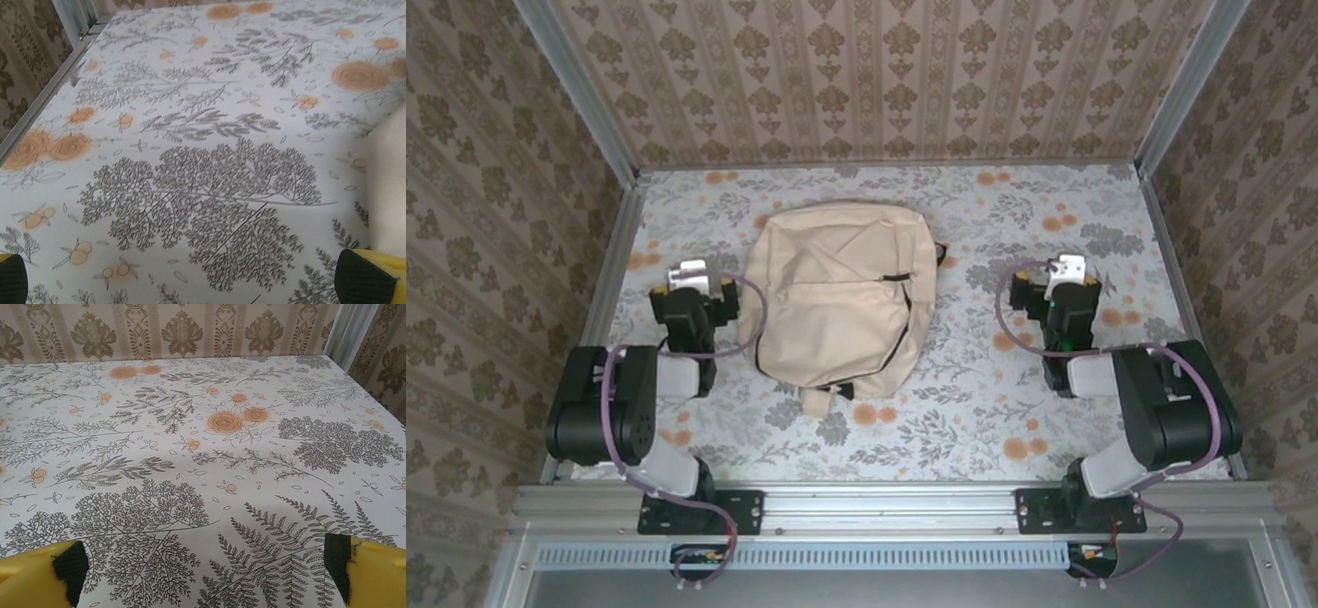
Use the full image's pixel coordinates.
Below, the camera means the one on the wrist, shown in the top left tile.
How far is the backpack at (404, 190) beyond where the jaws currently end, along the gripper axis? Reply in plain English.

The gripper's remaining advance to be level with the backpack at (404, 190) is 0.058 m.

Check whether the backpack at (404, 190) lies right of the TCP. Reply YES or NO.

YES

